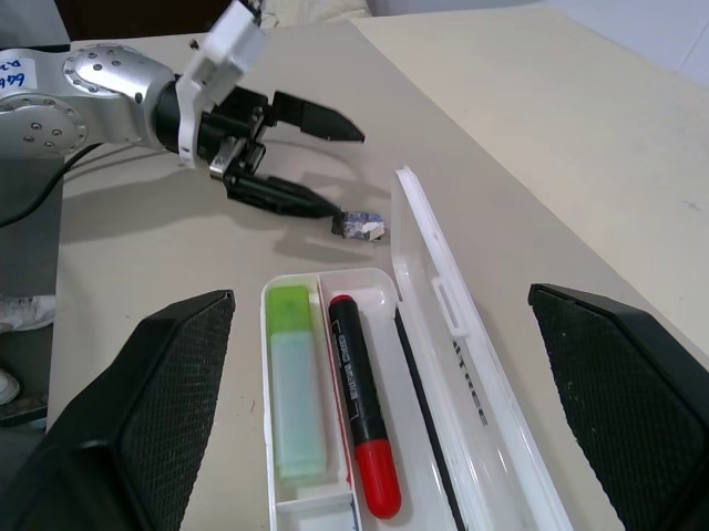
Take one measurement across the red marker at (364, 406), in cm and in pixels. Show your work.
Real size: about 1.7 cm
Opposite edges: (347, 410), (379, 404)
Apparent size = sqrt((379 - 347)^2 + (410 - 404)^2) = 33 px
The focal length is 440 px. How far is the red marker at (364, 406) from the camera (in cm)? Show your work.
Depth = focal length * real size / apparent size = 440 * 1.7 / 33 = 22.7 cm
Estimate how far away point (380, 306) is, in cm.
28.1
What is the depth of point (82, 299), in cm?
26.9
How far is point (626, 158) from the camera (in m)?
0.422
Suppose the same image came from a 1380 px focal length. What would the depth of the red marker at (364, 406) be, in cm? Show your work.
Depth = focal length * real size / apparent size = 1380 * 1.7 / 33 = 71.1 cm
